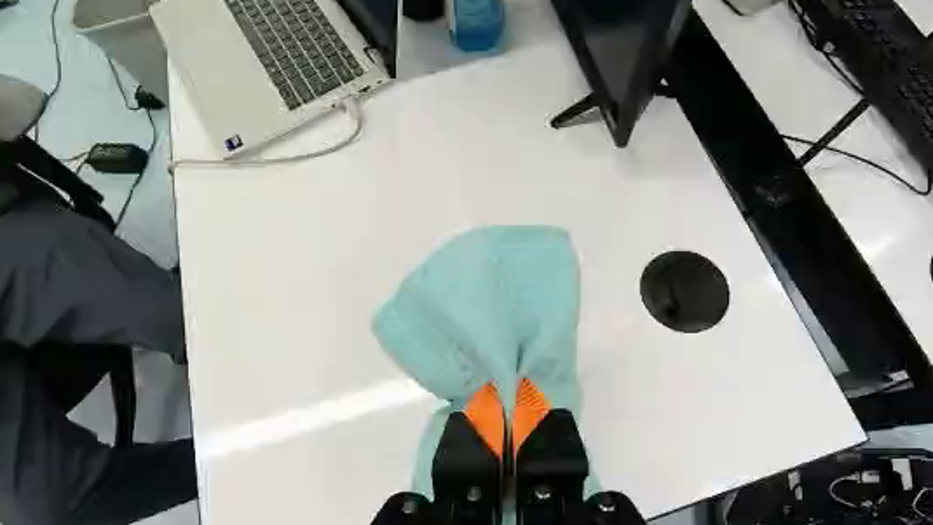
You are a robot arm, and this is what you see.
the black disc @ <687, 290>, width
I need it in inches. 3.5
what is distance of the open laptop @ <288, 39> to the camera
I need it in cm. 53.1
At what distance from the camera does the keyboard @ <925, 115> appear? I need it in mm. 447
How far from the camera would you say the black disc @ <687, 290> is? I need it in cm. 42.5
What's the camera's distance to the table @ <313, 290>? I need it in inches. 17.1
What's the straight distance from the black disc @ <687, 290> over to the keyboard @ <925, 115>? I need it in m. 0.339
